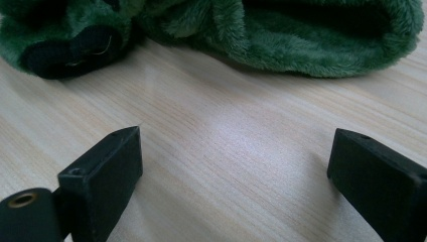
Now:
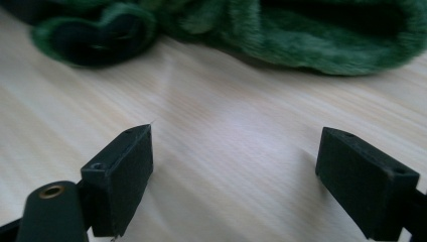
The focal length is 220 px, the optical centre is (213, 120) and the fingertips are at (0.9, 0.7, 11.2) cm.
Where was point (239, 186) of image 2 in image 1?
[225, 192]
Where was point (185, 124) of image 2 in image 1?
[168, 128]
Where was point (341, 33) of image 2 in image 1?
[328, 34]
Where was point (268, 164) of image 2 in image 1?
[254, 170]
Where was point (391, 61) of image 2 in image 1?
[377, 62]
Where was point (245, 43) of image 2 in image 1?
[230, 49]
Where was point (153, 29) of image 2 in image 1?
[130, 37]
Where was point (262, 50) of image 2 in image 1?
[248, 56]
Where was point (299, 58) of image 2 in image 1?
[286, 63]
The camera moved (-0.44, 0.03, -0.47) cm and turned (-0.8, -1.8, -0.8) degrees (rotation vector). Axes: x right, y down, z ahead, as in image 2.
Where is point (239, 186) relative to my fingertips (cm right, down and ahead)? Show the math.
Same point in image 1: (225, 192)
Lens distortion: small
Corrected for the turn = (225, 192) rotated by (0.8, 1.8, 0.8) degrees = (231, 189)
Parallax in x = 231 - 239 = -8 px, too small to triangulate
Estimated depth ≈ 10.1 cm
Right of the camera = (x - centre x) · depth / focal length = (239 - 213) · 10.1 / 220 = 1.2 cm
Down from the camera = (y - centre y) · depth / focal length = (186 - 120) · 10.1 / 220 = 3.0 cm
Offset = (right, down, depth) - fingertips = (1.2, 3.0, 10.1) - (0.9, 0.7, 11.2) = (0.3, 2.3, -1.1) cm
If I closed now, would that point be between the fingertips? no
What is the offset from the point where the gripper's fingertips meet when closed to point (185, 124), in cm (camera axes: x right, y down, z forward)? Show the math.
Same point in image 1: (168, 128)
Lens distortion: small
Corrected for the turn = (168, 128) rotated by (0.8, 1.8, 0.8) degrees = (175, 124)
Parallax in x = 175 - 185 = -10 px
Pixels from centre = 175 - 213 = -38 px
Depth = (focal length · move right - pixels from centre · move ahead) / parallax = (220 · (-0.44) - (-38) · (-0.47)) / (-10) = (-96.8 - 17.86) / (-10) = -114.66 / (-10) = 11.5 cm
Right of the camera = (x - centre x) · depth / focal length = (185 - 213) · 11.5 / 220 = -1.5 cm
Down from the camera = (y - centre y) · depth / focal length = (124 - 120) · 11.5 / 220 = 0.2 cm
Offset = (right, down, depth) - fingertips = (-1.5, 0.2, 11.5) - (0.9, 0.7, 11.2) = (-2.4, -0.5, 0.3) cm
If I closed now, would that point be between the fingertips? maybe
